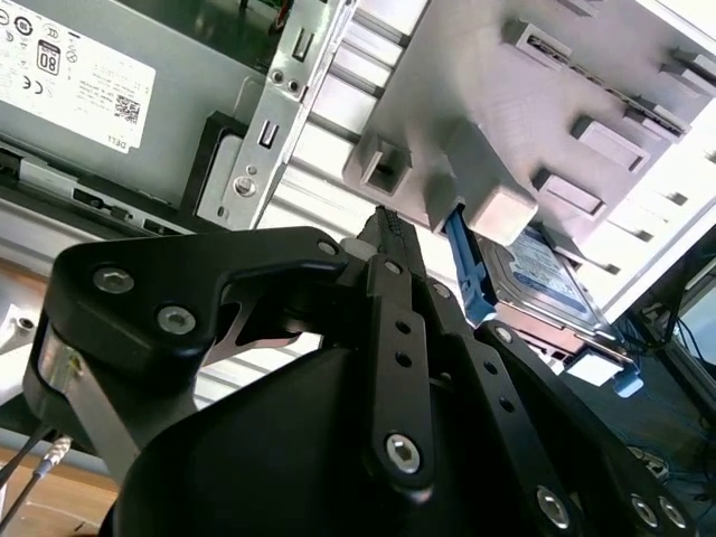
<question>Work out how far the disk located at (537, 281) is from the camera's viewpoint. [cm] Answer in JSON.</question>
<answer>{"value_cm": 28.5}</answer>
<question>Work out how far point (126, 266) is from the camera's viewpoint. [cm] Answer in JSON.</question>
<answer>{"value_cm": 8.2}</answer>
<question>Work out how far point (612, 333) is from the camera's viewpoint. [cm] Answer in JSON.</question>
<answer>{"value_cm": 27.8}</answer>
<question>Work out how far point (344, 218) is from the camera's viewpoint. [cm] Answer in JSON.</question>
<answer>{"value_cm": 39.2}</answer>
<question>Work out how far point (496, 69) is from the camera's viewpoint. [cm] Answer in JSON.</question>
<answer>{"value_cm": 31.7}</answer>
